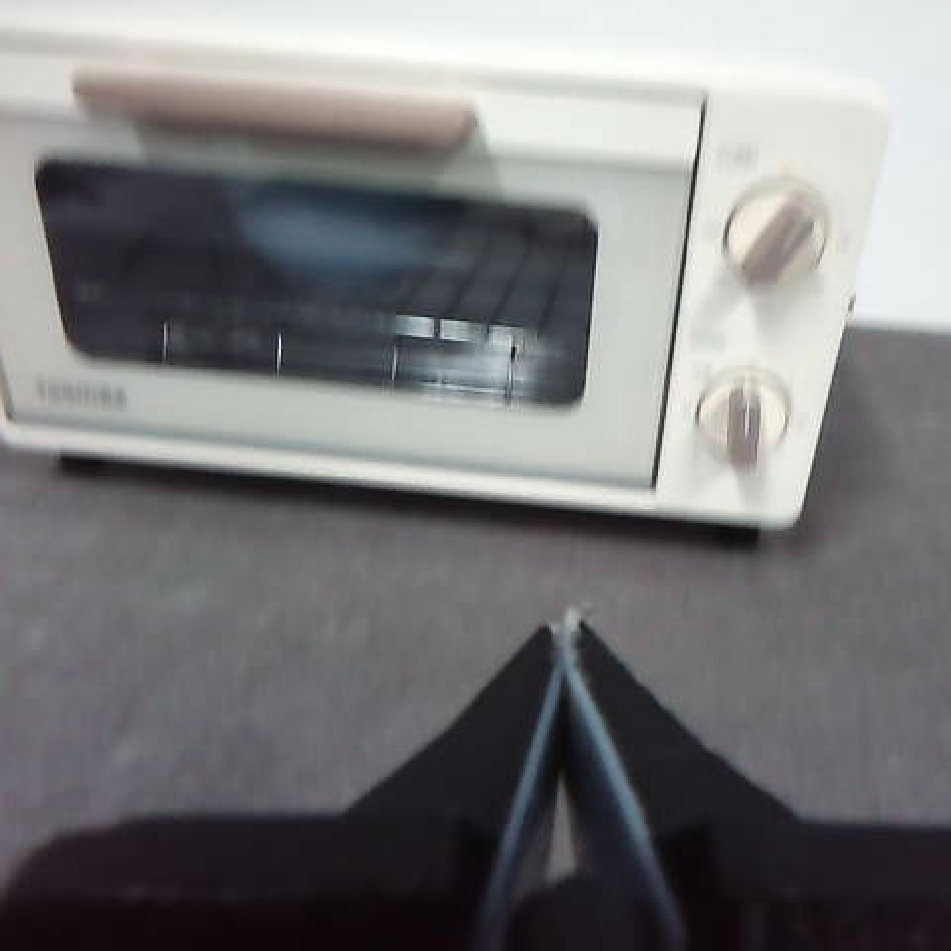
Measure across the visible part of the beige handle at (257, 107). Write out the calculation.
Physical size ≈ 13.4 cm
Edge pixels: (75, 91), (471, 127)
Size in pixels = √((471 − 75)² + (127 − 91)²) = 398 px
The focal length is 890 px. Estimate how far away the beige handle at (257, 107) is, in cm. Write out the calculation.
Depth = focal length × physical size ÷ size in pixels = 890 × 13.4 ÷ 398 = 30.0 cm
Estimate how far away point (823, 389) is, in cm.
36.0
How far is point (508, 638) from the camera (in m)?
0.35
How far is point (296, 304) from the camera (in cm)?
36.6
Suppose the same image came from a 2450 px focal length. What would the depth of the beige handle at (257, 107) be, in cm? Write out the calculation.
Depth = focal length × physical size ÷ size in pixels = 2450 × 13.4 ÷ 398 = 82.5 cm
